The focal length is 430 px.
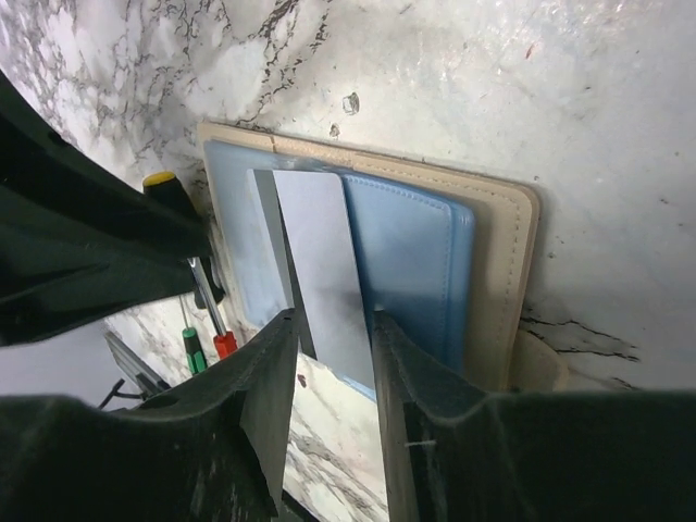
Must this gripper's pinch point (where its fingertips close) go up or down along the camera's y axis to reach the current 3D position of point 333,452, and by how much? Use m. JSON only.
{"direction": "down", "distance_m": 0.089}

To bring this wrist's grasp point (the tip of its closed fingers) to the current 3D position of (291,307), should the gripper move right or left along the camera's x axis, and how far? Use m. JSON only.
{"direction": "left", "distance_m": 0.020}

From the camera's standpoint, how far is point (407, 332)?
0.136m

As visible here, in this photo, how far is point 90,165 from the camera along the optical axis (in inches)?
7.70

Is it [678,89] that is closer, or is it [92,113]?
[678,89]

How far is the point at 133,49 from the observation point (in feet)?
0.745

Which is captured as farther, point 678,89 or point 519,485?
point 678,89

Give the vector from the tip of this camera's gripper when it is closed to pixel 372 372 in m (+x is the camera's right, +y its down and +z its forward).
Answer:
(0.014, 0.022, 0.013)

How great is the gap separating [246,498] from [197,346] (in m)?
0.296

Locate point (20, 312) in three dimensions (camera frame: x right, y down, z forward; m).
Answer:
(-0.142, 0.021, 0.180)

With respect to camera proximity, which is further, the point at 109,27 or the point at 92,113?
the point at 92,113

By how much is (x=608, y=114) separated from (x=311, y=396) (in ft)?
0.644

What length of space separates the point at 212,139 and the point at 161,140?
7.6cm

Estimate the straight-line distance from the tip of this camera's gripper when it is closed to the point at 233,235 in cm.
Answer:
8.3

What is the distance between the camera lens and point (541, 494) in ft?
0.093

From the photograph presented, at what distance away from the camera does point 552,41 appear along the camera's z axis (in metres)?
0.084

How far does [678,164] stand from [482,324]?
5.9 centimetres

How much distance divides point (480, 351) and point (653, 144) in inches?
2.68

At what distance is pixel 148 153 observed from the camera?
27.0 centimetres

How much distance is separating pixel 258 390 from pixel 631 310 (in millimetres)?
83

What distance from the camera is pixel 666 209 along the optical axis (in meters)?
0.082

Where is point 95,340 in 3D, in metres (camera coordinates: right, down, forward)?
(-0.490, 0.147, 0.806)

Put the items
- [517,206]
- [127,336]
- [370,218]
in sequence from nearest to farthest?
[517,206], [370,218], [127,336]

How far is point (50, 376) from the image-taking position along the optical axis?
76.1cm

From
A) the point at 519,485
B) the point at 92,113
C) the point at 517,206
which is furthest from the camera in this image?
the point at 92,113

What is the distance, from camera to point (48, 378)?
0.759m

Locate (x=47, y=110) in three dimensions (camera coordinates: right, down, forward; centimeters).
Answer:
(-31.5, -15.9, 43.6)
